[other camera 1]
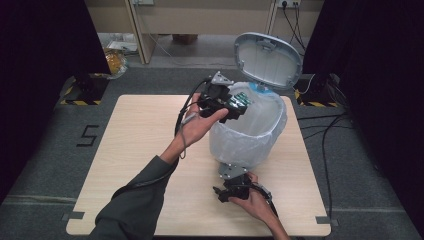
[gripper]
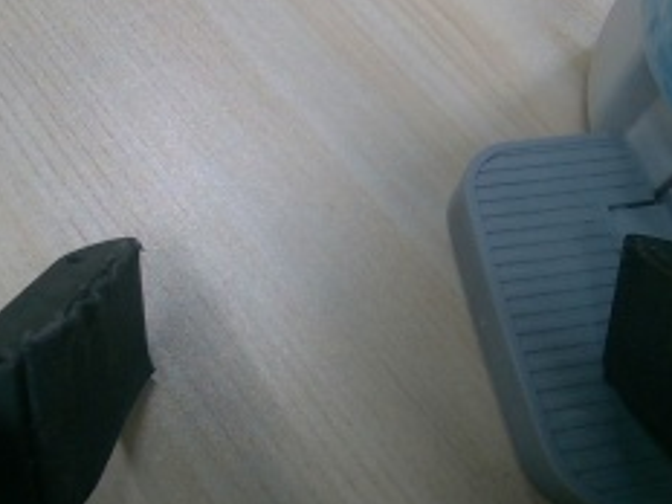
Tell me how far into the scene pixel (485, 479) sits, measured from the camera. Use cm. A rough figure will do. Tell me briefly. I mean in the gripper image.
Pixel (485, 479) sits about 11 cm away.

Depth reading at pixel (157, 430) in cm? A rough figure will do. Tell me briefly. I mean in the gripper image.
10 cm from the camera.

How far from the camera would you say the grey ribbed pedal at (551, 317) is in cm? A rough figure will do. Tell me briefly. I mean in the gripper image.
About 10 cm.

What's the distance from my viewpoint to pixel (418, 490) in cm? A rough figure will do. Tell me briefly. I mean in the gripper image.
10 cm, roughly.

